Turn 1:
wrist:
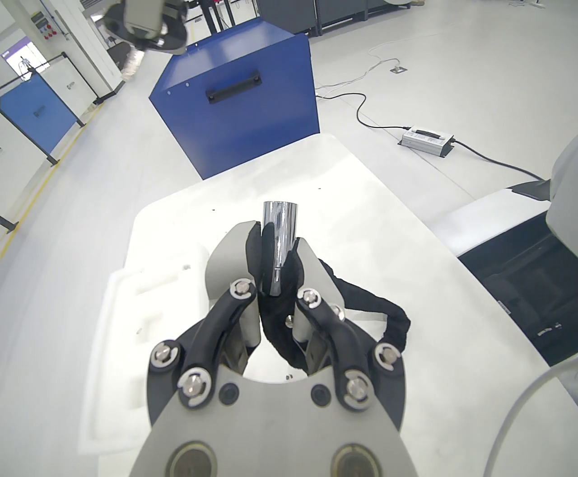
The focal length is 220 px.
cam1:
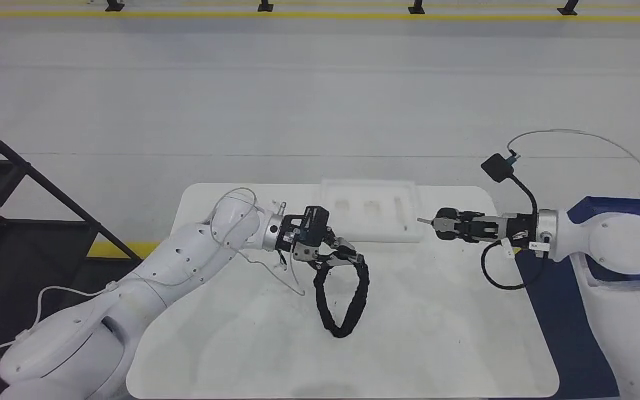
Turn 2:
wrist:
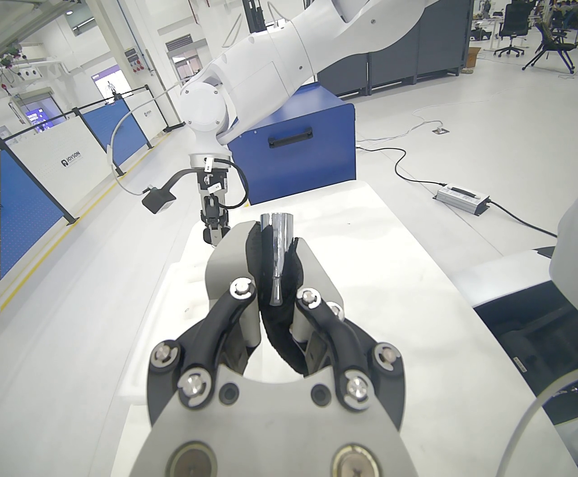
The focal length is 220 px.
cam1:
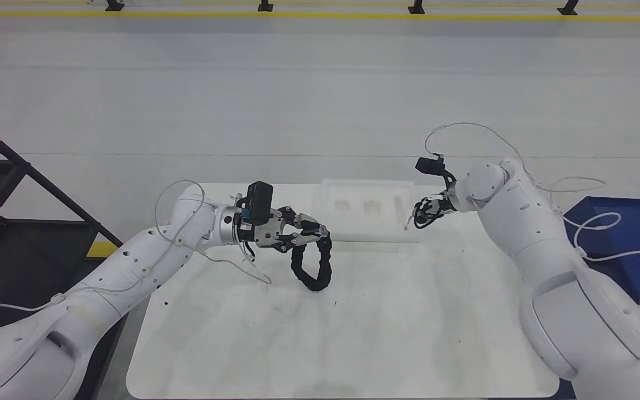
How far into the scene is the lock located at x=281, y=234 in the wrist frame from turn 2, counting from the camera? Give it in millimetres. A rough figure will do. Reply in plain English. The depth of the lock located at x=281, y=234 in the wrist frame from turn 2 is 122mm.
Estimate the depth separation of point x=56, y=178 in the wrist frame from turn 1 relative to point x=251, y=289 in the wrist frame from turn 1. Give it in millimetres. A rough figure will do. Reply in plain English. The difference in camera distance, point x=56, y=178 in the wrist frame from turn 1 minus point x=251, y=289 in the wrist frame from turn 1, is 2670mm.
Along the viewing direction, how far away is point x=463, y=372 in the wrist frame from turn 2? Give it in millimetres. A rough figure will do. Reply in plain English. Point x=463, y=372 in the wrist frame from turn 2 has a depth from the camera of 275mm.
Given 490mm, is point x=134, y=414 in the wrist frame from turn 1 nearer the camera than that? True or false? True
